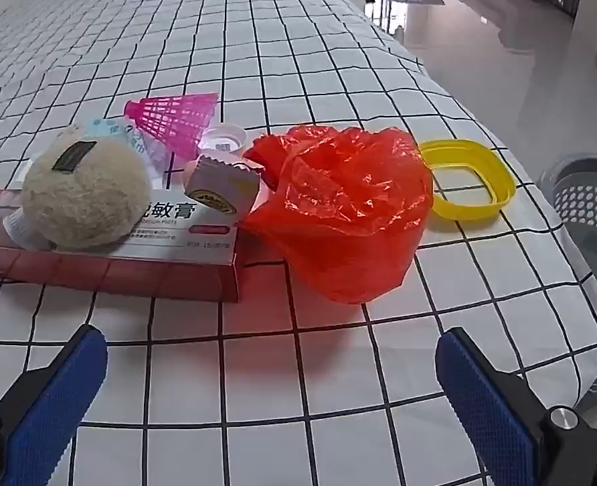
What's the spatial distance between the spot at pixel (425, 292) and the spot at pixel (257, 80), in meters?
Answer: ~0.273 meters
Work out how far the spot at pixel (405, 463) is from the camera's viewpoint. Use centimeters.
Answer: ~16.6 centimeters
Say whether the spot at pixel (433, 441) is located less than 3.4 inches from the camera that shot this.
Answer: no
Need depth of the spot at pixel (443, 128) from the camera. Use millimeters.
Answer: ~331 millimeters
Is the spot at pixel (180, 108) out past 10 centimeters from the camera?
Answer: yes
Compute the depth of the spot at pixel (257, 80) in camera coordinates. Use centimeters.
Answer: ~38.6 centimeters
